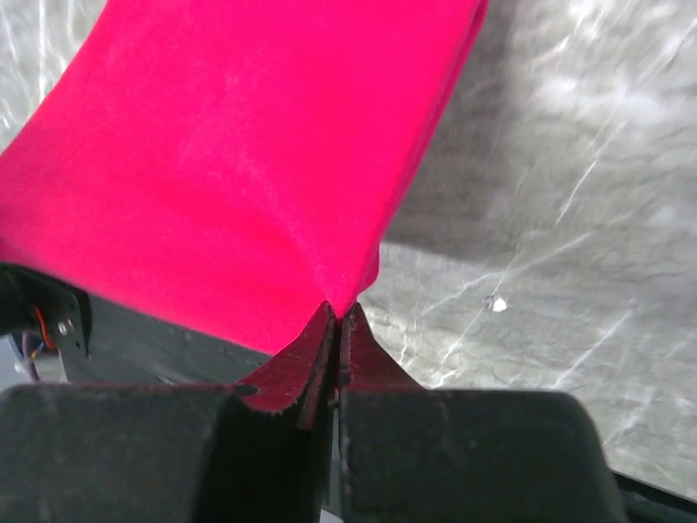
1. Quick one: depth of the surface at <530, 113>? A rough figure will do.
~185 mm
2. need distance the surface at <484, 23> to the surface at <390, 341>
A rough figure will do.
~169 mm
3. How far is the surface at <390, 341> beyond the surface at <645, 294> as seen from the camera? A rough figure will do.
~66 mm
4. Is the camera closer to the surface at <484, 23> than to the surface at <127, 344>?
Yes
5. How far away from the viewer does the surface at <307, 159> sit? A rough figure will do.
~179 mm
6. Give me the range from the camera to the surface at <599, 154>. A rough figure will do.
~178 mm
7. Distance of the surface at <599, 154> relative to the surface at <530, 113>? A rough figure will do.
~33 mm
